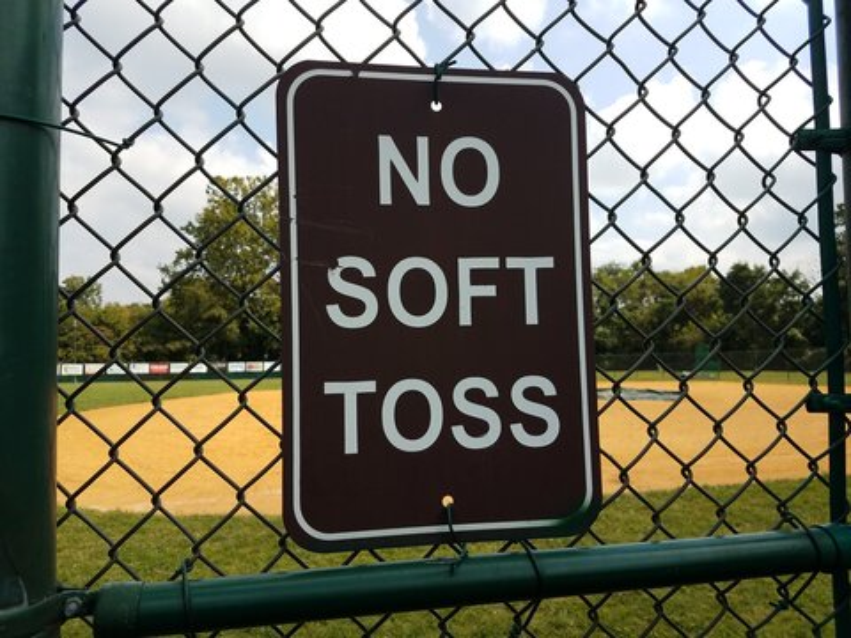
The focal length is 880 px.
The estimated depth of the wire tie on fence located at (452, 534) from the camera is 83 centimetres.
